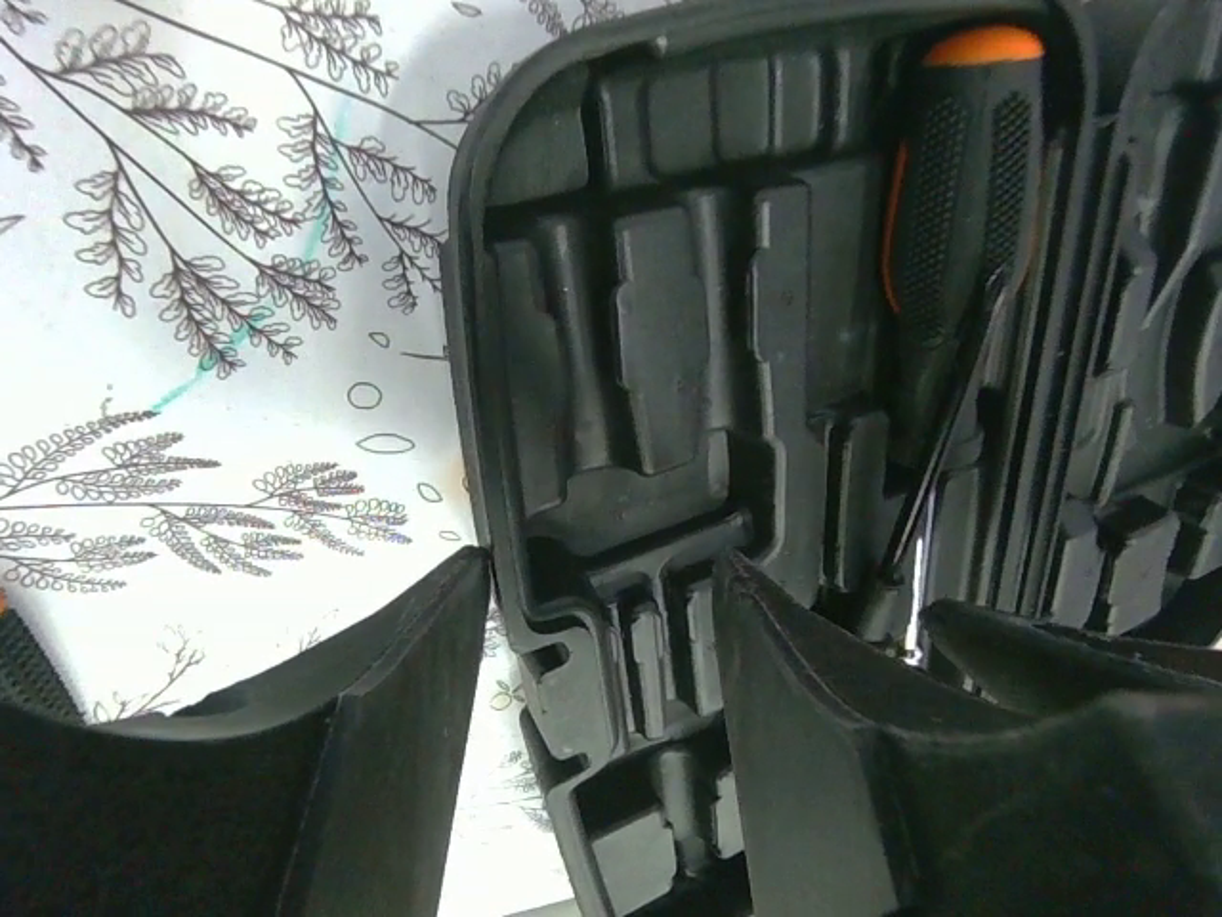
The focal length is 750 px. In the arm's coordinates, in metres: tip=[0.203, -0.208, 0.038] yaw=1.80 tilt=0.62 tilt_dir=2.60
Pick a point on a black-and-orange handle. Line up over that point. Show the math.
Black-and-orange handle: at (965, 182)
Spot straight below the gripper: (564, 525)
Offset right in the picture ≈ 0.082 m
Offset up in the picture ≈ 0.069 m
Picture right, in the arm's axes = (cos(yaw), sin(yaw)) = (cos(1.80), sin(1.80)) = (-0.227, 0.974)
Picture up, in the arm's axes = (-sin(yaw), cos(yaw)) = (-0.974, -0.227)
Move = offset right × picture right + offset up × picture up = 0.082 × (-0.227, 0.974) + 0.069 × (-0.974, -0.227) = (-0.086, 0.064) m
Target = tip + move = (0.203, -0.208) + (-0.086, 0.064) = (0.117, -0.144) m
Distance to move = √((-0.086)² + 0.064²) = 0.107 m
Lined up already (within 0.02 m)? 0.107 ≥ 0.02, so no
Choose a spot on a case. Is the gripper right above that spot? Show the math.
Case: at (669, 319)
Spot straight below the gripper: (564, 525)
Offset right in the picture ≈ 0.017 m
Offset up in the picture ≈ 0.046 m
Picture right, in the arm's axes = (cos(yaw), sin(yaw)) = (cos(1.80), sin(1.80)) = (-0.227, 0.974)
Picture up, in the arm's axes = (-sin(yaw), cos(yaw)) = (-0.974, -0.227)
Move = offset right × picture right + offset up × picture up = 0.017 × (-0.227, 0.974) + 0.046 × (-0.974, -0.227) = (-0.049, 0.006) m
Target = tip + move = (0.203, -0.208) + (-0.049, 0.006) = (0.154, -0.202) m
Distance to move = √((-0.049)² + 0.006²) = 0.049 m
Lined up (within 0.02 m)? 0.049 ≥ 0.02, so no
